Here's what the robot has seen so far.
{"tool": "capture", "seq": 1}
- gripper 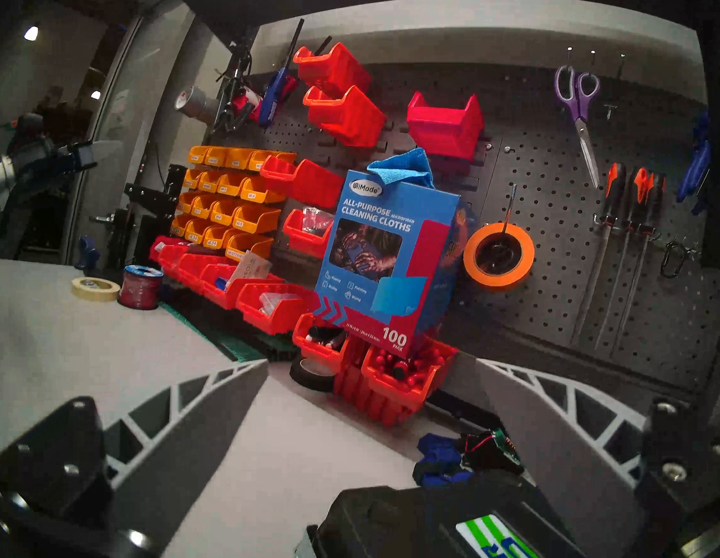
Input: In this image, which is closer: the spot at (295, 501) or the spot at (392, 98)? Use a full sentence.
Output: Of the two, the spot at (295, 501) and the spot at (392, 98), the one nearest the camera is the spot at (295, 501).
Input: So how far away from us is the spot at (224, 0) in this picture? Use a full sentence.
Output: From the viewpoint of this photo, the spot at (224, 0) is 766 millimetres away.
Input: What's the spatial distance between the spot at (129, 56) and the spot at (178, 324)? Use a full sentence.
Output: A straight line from the spot at (129, 56) to the spot at (178, 324) would be 2079 millimetres long.
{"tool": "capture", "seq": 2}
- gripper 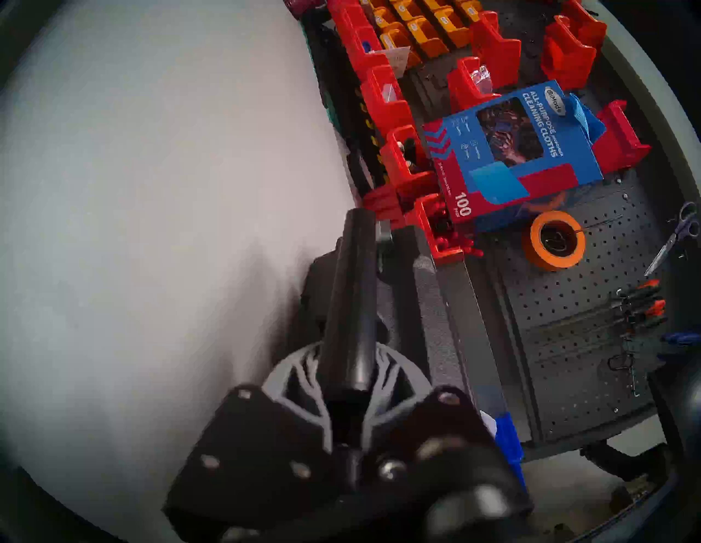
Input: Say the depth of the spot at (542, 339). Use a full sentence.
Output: The spot at (542, 339) is at a depth of 491 millimetres.
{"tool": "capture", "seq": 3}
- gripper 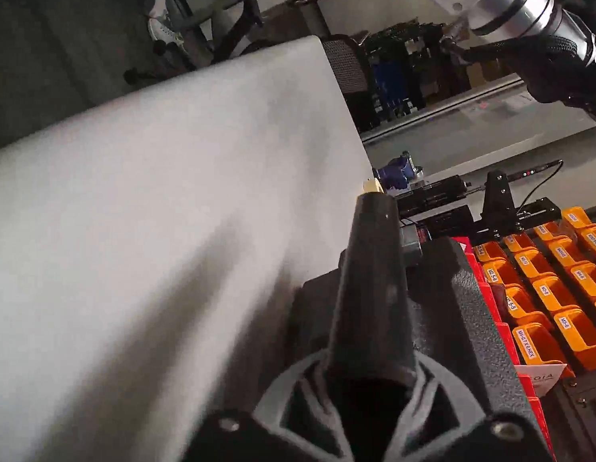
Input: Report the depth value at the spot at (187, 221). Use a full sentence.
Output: The estimated depth of the spot at (187, 221) from the camera is 181 millimetres.
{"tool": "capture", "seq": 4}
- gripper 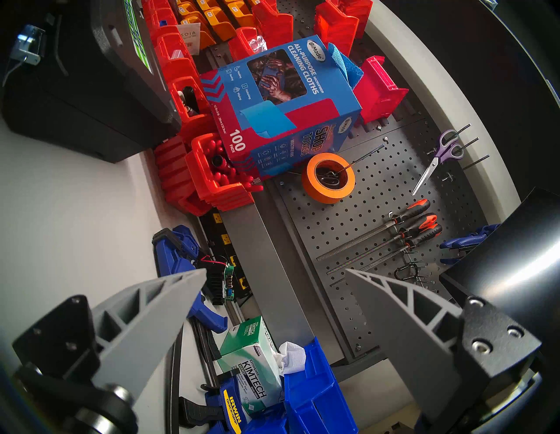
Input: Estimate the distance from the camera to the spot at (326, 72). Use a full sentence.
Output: Relative to the camera, the spot at (326, 72) sits at a depth of 344 millimetres.
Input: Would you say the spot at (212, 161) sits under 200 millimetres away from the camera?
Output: no
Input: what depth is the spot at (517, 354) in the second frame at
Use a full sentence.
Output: Seen from the camera, the spot at (517, 354) in the second frame lies at a depth of 511 millimetres.
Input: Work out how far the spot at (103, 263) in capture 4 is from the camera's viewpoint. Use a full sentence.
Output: By my estimate, the spot at (103, 263) in capture 4 is 186 millimetres from the camera.
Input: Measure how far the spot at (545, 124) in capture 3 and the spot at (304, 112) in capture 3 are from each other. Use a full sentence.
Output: Between the spot at (545, 124) in capture 3 and the spot at (304, 112) in capture 3, the distance is 1354 millimetres.
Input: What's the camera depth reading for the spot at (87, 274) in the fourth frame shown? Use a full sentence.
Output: The camera depth at the spot at (87, 274) in the fourth frame shown is 160 millimetres.
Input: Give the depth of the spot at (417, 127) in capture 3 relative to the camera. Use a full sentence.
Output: Along the camera's viewing axis, the spot at (417, 127) in capture 3 is 2138 millimetres out.
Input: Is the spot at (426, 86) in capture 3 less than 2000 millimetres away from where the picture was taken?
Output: no
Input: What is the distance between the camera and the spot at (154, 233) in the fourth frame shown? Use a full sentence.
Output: The depth of the spot at (154, 233) in the fourth frame shown is 311 millimetres.
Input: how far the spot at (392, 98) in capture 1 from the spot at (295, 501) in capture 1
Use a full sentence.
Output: The straight-line distance between the spot at (392, 98) in capture 1 and the spot at (295, 501) in capture 1 is 758 millimetres.
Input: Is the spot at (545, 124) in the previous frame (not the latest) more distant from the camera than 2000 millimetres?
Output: no
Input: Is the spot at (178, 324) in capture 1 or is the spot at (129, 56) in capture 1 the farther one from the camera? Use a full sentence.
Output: Of the spot at (178, 324) in capture 1 and the spot at (129, 56) in capture 1, the more distant from the viewpoint is the spot at (129, 56) in capture 1.
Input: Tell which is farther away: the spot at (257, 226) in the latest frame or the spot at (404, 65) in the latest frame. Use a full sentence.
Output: Comparing the spot at (404, 65) in the latest frame and the spot at (257, 226) in the latest frame, the more distant object is the spot at (404, 65) in the latest frame.
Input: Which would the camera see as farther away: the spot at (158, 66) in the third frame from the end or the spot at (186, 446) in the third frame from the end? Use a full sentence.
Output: Measured from the camera, the farther of the spot at (158, 66) in the third frame from the end and the spot at (186, 446) in the third frame from the end is the spot at (158, 66) in the third frame from the end.
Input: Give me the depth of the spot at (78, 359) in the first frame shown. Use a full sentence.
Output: Seen from the camera, the spot at (78, 359) in the first frame shown lies at a depth of 413 millimetres.
